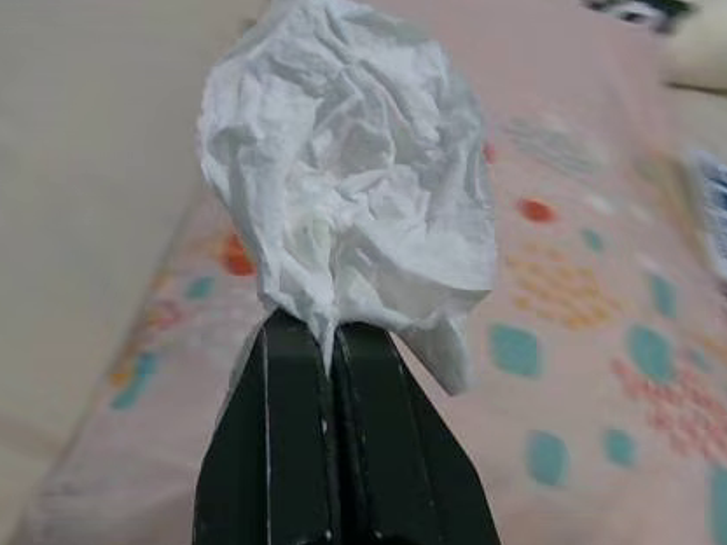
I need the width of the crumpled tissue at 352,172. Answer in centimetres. 5.3 cm
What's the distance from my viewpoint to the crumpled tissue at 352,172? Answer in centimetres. 12.0 cm
